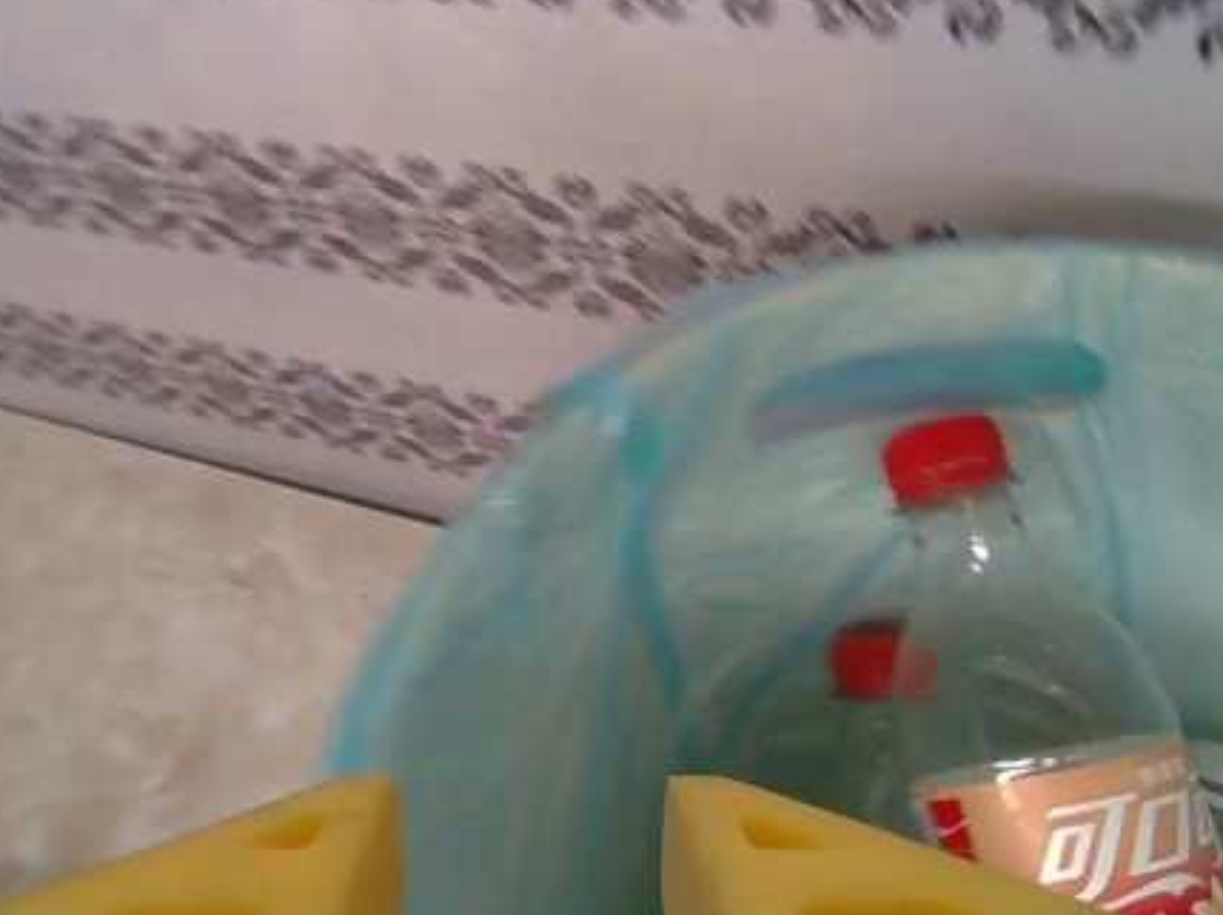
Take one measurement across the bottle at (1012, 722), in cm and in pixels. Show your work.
Physical span: about 6.2 cm
Opposite edges: (900, 762), (1153, 673)
Span in pixels = sqrt((1153 - 900)^2 + (762 - 673)^2) = 268 px
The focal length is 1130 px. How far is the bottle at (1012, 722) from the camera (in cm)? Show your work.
Depth = focal length * physical span / span in pixels = 1130 * 6.2 / 268 = 26.1 cm
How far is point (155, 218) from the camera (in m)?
0.488
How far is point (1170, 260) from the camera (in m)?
0.244
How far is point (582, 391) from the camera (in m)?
0.243
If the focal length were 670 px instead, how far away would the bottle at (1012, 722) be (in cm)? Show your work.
Depth = focal length * physical span / span in pixels = 670 * 6.2 / 268 = 15.5 cm
